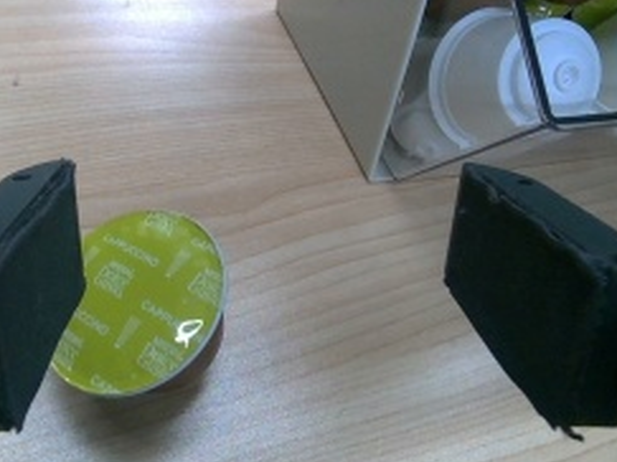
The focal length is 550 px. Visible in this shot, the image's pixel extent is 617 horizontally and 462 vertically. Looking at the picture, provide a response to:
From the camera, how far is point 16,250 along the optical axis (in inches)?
2.89

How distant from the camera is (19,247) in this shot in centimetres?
7.4

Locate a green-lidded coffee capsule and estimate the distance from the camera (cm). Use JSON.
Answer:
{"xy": [145, 303], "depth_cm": 14.1}

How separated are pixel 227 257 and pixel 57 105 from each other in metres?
0.100

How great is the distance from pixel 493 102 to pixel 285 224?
8.4 centimetres

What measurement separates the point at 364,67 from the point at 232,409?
0.143 m

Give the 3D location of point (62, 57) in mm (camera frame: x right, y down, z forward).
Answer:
(-112, -79, 235)

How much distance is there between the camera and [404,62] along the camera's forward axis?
8.06 inches

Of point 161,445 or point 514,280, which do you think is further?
point 161,445

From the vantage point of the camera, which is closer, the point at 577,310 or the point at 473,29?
the point at 577,310

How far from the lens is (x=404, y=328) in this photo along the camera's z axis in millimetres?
201

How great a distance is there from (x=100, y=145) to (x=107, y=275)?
8.8 cm

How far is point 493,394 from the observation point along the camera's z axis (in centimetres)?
19.6

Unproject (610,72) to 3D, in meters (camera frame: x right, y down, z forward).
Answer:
(0.114, -0.061, 0.224)

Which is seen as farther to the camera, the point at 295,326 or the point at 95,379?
the point at 295,326

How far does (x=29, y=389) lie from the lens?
3.11 inches

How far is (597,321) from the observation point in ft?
0.257

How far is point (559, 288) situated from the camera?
8.3 centimetres
